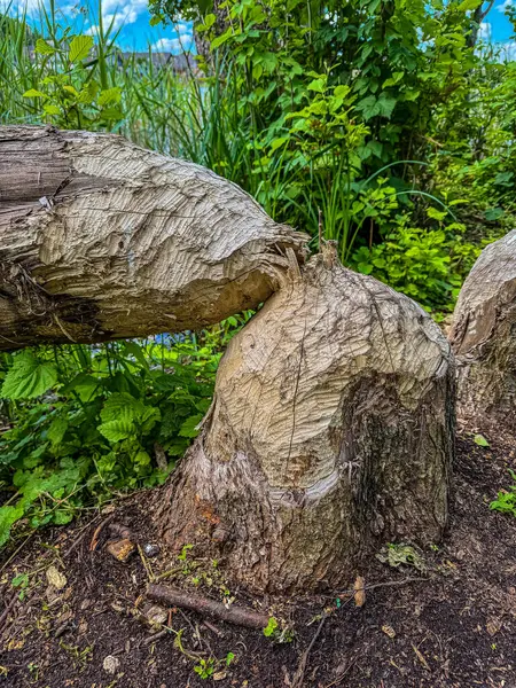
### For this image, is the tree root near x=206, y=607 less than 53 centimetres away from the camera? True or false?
False

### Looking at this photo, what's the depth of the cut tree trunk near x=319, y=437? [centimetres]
90.2 centimetres

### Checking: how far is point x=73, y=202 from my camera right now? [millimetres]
909 millimetres

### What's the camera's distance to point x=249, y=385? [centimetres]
93.1 centimetres

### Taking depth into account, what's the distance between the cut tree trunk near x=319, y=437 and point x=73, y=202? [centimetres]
52.4 centimetres

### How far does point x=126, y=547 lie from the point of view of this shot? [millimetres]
1010 millimetres

